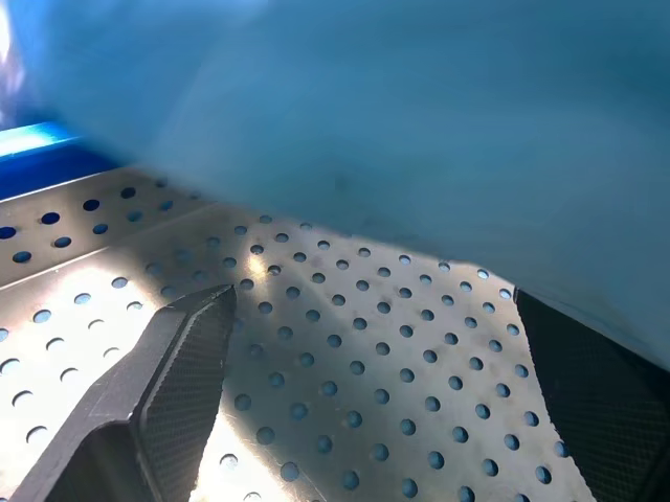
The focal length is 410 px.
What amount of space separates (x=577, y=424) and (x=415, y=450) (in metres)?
0.10

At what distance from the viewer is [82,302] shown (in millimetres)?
175

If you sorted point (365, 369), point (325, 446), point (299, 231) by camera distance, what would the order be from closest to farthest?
point (325, 446), point (365, 369), point (299, 231)

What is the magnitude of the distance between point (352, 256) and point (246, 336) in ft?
0.23

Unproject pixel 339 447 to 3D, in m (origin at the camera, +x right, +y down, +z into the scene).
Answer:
(0.003, 0.074, 0.156)

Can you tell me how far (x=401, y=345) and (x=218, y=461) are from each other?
0.295 feet

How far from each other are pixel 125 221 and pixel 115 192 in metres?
0.02

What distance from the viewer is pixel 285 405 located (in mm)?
162

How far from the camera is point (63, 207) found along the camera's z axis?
0.17m

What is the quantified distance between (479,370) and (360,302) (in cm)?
6.2

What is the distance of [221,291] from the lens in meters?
0.09

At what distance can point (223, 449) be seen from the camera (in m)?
0.15

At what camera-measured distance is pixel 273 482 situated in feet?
0.47

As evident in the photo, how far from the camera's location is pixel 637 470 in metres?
0.06

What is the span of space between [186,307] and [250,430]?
0.09m

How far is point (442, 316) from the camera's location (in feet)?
0.67

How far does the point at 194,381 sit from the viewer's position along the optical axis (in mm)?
74

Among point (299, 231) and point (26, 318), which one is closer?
point (26, 318)

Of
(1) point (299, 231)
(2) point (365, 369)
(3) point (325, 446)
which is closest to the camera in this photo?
(3) point (325, 446)

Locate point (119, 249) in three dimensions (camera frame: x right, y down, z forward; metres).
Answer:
(-0.101, -0.001, 0.196)

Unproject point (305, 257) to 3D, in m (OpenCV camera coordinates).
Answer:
(-0.014, 0.004, 0.212)

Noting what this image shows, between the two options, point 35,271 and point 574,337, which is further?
point 35,271

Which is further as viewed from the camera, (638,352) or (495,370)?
(495,370)
